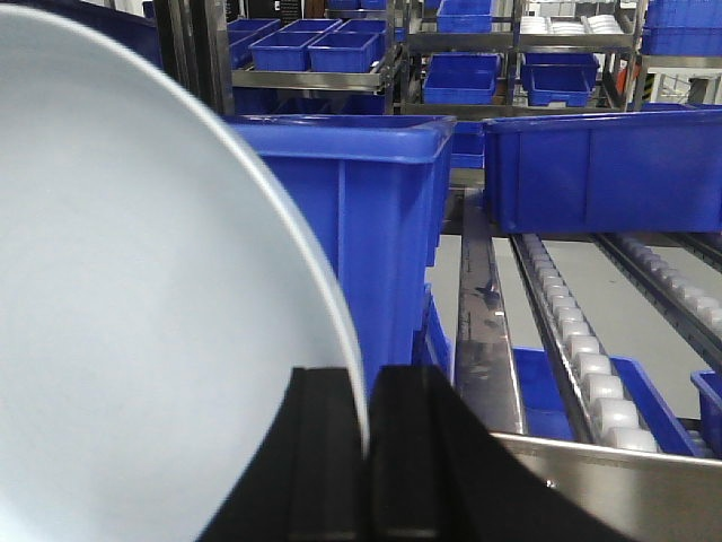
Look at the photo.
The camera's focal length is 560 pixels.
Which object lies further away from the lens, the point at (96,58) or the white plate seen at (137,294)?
the white plate seen at (137,294)
